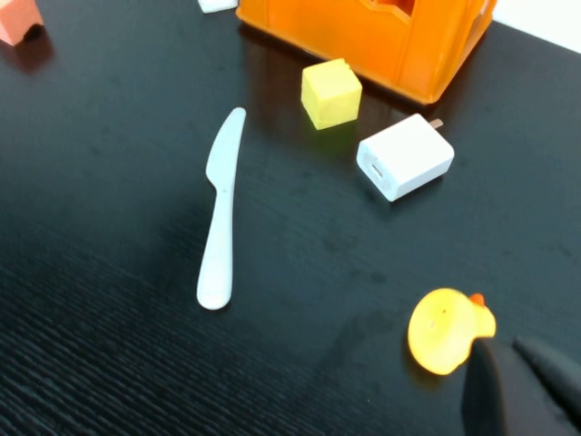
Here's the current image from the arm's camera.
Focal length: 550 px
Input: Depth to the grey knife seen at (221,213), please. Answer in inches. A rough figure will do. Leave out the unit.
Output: 16
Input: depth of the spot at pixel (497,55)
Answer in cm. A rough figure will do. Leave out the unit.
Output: 50
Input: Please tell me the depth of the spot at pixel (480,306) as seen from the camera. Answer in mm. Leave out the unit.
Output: 348
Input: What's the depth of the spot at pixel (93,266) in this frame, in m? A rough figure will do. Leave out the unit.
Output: 0.38
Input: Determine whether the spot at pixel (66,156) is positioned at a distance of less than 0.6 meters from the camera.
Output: yep
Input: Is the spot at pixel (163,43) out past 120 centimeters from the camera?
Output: nope
